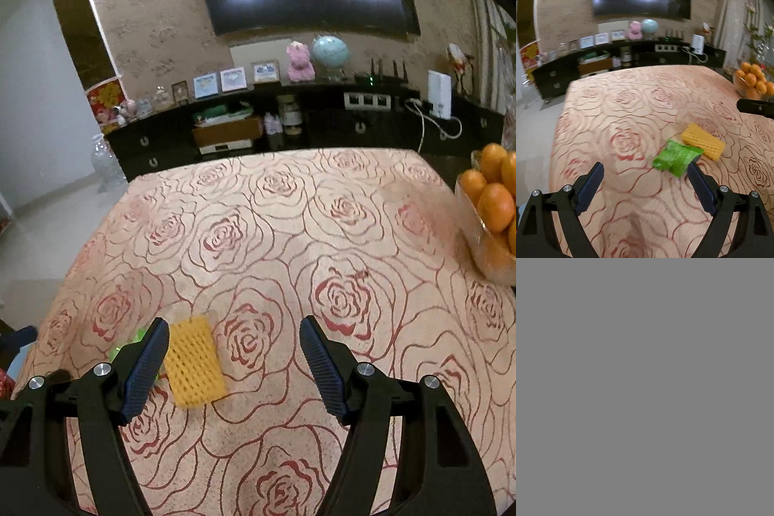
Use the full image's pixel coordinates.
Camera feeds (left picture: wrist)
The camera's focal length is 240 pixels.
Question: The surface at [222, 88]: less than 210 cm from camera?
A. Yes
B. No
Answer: A.

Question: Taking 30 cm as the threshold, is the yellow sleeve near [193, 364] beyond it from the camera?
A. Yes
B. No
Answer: B.

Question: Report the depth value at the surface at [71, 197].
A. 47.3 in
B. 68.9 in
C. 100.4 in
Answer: B.

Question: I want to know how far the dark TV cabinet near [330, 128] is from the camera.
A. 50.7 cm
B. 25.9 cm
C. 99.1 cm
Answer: C.

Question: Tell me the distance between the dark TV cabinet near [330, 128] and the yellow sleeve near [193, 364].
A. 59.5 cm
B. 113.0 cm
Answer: B.

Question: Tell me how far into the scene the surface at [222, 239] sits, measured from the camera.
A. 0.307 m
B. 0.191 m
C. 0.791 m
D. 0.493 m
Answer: A.

